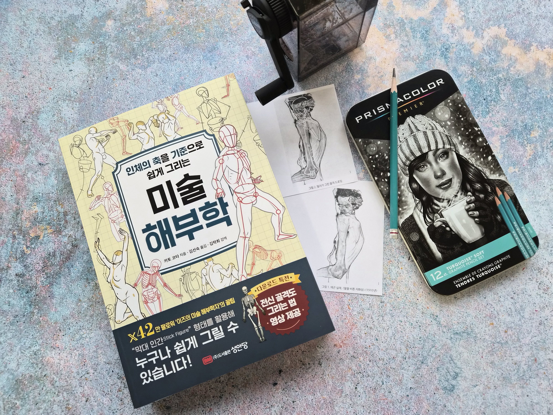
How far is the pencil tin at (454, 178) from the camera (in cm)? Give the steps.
Endpoints: (397, 84), (495, 275)
Actual size ≈ 20.0 cm
Size in pixels = √((495 − 397)² + (275 − 84)²) = 215 px
Focal length ≈ 370 px
Distance from the camera = focal length × actual size ÷ size in pixels = 370 × 20.0 ÷ 215 = 34.4 cm
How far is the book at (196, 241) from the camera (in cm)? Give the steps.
Endpoints: (133, 109), (236, 369)
Actual size ≈ 26.2 cm
Size in pixels = √((236 − 133)² + (369 − 109)²) = 280 px
Distance from the camera = focal length × actual size ÷ size in pixels = 370 × 26.2 ÷ 280 = 34.6 cm
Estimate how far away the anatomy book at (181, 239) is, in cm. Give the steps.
Endpoints: (133, 109), (236, 369)
Actual size ≈ 26.2 cm
Size in pixels = √((236 − 133)² + (369 − 109)²) = 280 px
Distance from the camera = focal length × actual size ÷ size in pixels = 370 × 26.2 ÷ 280 = 34.6 cm
